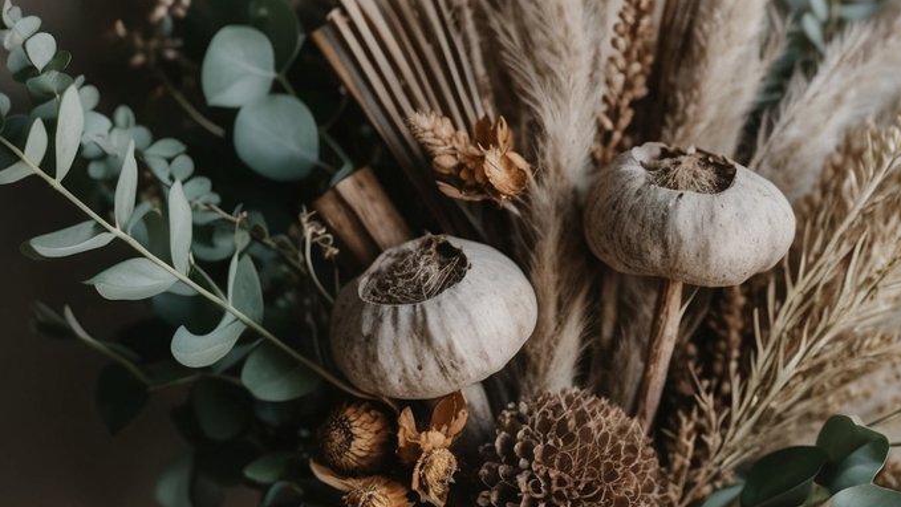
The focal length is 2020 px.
how far away is the dried poppy pod @ x=684, y=234 from the camera in this shot
0.690 m
Checking: how far is the surface at x=346, y=28 from my camera right now?
0.757 m
So how far away from us is the surface at x=481, y=286 in this picture?
0.691 m
What's the range from the camera to the surface at x=692, y=360?
0.768 m
How far is the surface at x=370, y=337 from where the picture was taken?
0.689 m
For the log: distance between the surface at x=346, y=28 and the surface at x=370, y=337?
0.133 m
